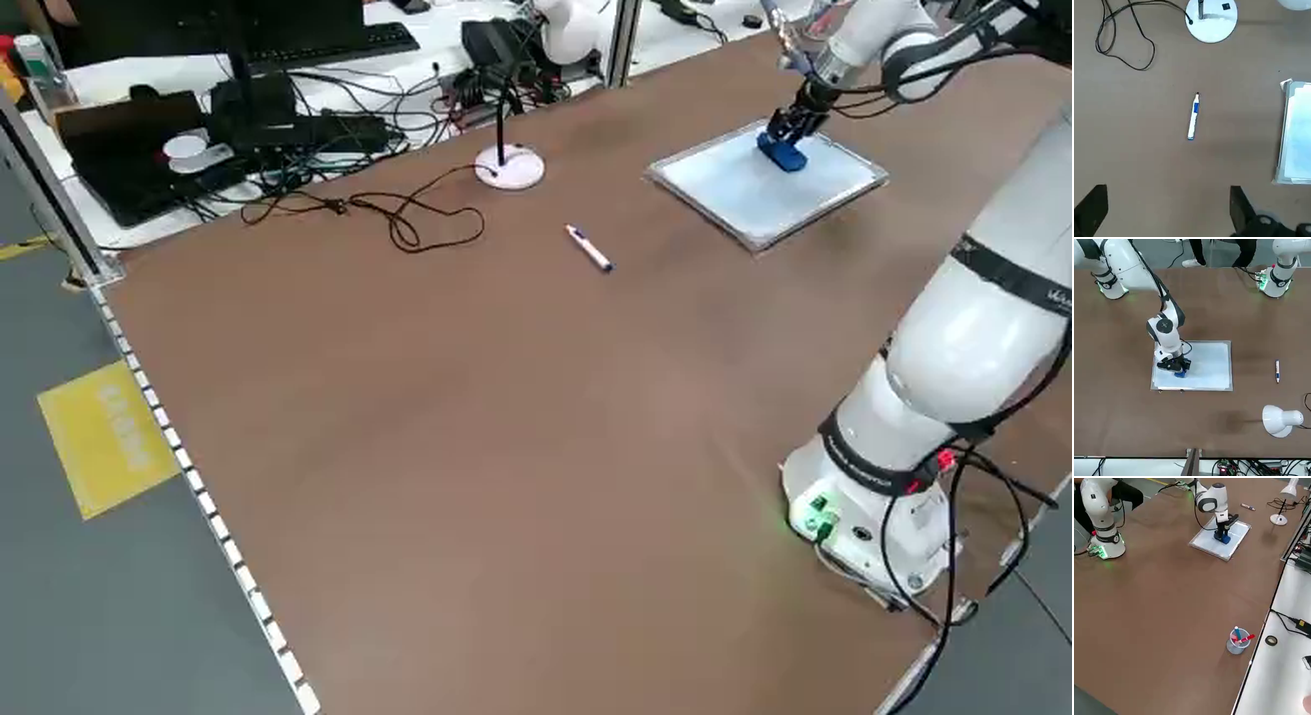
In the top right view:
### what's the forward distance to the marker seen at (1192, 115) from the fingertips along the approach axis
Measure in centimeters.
44.3

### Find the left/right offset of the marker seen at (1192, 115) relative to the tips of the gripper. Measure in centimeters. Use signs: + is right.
+3.4

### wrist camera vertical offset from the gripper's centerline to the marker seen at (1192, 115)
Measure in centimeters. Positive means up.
+0.9

